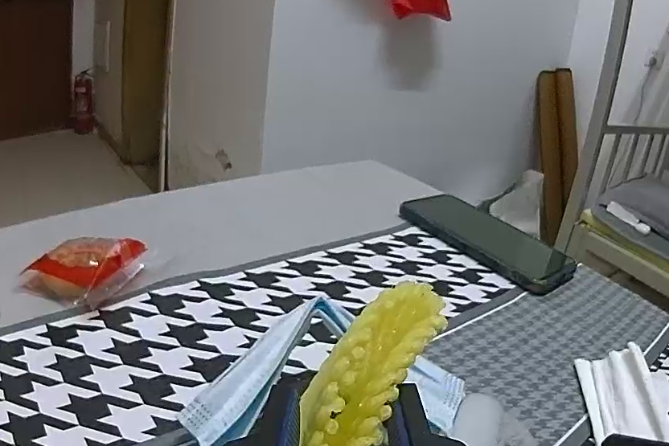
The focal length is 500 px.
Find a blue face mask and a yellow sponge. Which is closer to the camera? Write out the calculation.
Blue face mask: pixel (223, 413), depth ≈ 19.9 cm
Yellow sponge: pixel (348, 398), depth ≈ 10.3 cm
Compare the depths: 10.3 < 19.9
Answer: yellow sponge
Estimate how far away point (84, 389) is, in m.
0.234
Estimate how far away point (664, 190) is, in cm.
145.2
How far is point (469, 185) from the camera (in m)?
2.027
